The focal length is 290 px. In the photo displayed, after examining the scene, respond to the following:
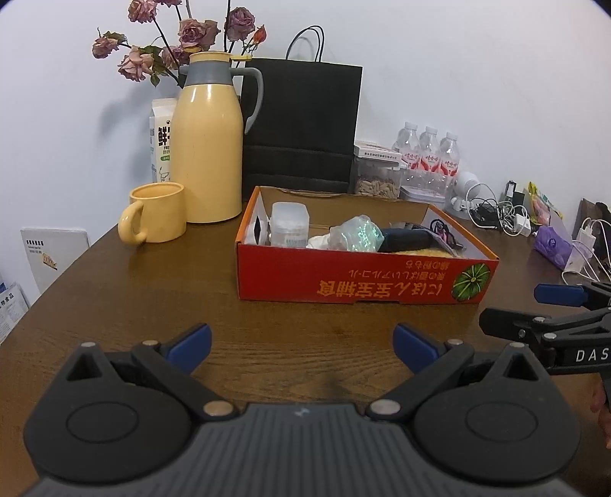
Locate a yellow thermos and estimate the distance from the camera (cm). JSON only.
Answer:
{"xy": [208, 149], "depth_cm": 43.4}

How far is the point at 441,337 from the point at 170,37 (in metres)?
0.850

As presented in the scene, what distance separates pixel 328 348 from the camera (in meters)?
0.258

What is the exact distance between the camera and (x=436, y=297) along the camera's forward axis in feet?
1.064

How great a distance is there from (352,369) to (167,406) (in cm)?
20.8

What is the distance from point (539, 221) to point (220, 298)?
942 millimetres

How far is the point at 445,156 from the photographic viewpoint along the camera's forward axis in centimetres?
66.4

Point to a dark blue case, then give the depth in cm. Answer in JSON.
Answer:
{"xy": [409, 240], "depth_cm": 33.6}

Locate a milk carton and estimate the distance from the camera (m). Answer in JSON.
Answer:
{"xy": [162, 142], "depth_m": 0.488}

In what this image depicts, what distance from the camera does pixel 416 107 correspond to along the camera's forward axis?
0.637 m

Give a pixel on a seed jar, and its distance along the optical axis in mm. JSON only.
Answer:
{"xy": [378, 180], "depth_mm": 602}

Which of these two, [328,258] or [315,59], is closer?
[328,258]

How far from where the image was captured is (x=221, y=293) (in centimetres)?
31.9

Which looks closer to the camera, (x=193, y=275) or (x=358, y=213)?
(x=193, y=275)

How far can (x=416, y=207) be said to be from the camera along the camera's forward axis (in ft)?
1.657

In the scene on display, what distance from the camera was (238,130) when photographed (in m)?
0.458

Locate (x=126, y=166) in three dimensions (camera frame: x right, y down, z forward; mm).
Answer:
(-501, -251, 671)

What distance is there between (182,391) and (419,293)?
306 mm

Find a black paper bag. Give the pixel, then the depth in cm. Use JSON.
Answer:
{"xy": [302, 126], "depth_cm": 56.2}

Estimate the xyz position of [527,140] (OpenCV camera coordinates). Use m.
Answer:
(0.730, -0.371, 0.661)

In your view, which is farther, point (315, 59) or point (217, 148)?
point (315, 59)

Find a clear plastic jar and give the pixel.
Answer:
(289,224)

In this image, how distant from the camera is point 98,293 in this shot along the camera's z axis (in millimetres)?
285
